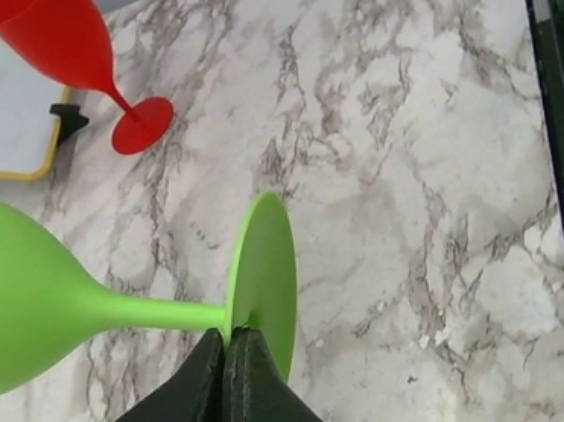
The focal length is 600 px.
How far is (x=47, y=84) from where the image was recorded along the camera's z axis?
2.187 feet

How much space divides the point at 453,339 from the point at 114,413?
0.246m

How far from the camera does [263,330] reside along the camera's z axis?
169mm

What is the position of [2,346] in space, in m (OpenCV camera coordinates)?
(-0.081, 0.039, 0.166)

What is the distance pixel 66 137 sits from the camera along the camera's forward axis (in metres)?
0.657

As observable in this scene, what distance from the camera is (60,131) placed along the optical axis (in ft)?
2.114

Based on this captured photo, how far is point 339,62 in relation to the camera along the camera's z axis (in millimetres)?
533

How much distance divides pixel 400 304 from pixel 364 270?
37 millimetres

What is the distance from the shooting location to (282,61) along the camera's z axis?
1.871ft

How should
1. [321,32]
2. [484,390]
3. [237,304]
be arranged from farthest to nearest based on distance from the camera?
1. [321,32]
2. [484,390]
3. [237,304]

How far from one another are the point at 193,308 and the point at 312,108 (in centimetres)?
36.6

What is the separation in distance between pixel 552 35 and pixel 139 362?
385 millimetres

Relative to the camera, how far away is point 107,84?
0.556m

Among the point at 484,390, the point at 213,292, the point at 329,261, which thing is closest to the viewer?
the point at 484,390

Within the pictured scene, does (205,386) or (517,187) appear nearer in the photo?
(205,386)

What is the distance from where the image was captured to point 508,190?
0.391 meters

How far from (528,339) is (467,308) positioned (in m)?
0.039

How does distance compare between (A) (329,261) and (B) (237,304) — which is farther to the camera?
(A) (329,261)

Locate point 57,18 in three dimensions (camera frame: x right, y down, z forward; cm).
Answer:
(-18.0, -15.3, 48.3)

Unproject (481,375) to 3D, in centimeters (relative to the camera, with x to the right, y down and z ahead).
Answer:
(11.1, 9.2, 32.9)

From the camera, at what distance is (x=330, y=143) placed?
48.2 cm

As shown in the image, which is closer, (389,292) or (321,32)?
(389,292)
